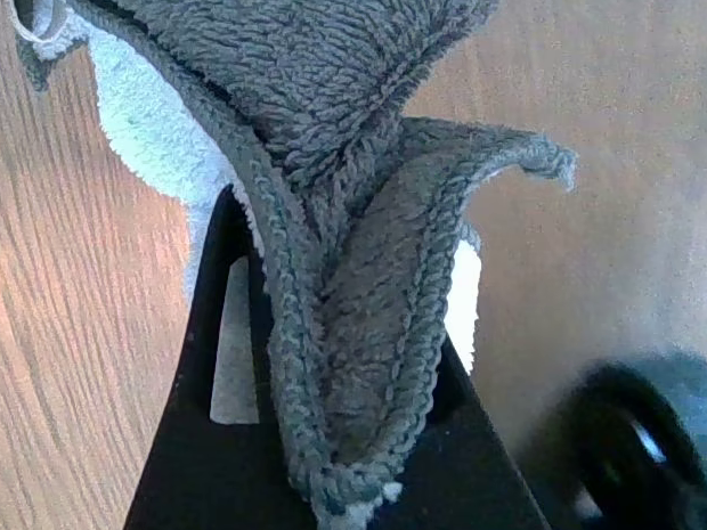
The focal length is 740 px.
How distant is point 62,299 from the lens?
0.41 m

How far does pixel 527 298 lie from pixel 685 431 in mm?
118

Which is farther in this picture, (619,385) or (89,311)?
(619,385)

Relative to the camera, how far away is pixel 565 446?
58.8cm

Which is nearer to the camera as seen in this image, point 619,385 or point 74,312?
point 74,312

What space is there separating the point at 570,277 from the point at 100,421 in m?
0.33

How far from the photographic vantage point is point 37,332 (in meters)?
0.42

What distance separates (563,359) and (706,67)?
212 millimetres

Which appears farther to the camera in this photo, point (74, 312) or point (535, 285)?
point (535, 285)

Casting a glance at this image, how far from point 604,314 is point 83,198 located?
362 millimetres

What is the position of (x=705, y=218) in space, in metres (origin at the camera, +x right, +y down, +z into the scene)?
(0.229, -0.032, 0.531)

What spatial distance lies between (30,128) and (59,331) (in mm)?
131

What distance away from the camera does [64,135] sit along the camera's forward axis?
36.2 cm

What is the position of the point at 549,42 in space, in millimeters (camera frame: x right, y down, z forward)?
(105, -123, 424)

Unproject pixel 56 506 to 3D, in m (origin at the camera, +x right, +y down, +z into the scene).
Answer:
(-0.210, 0.171, 0.503)

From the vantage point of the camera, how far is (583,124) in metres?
0.46

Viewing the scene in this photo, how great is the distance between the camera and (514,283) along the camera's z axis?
50.4cm

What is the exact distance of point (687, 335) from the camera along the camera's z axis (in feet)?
1.92

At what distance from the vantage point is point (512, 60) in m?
0.42

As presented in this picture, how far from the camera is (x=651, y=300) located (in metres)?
0.55

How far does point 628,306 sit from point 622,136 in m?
0.13
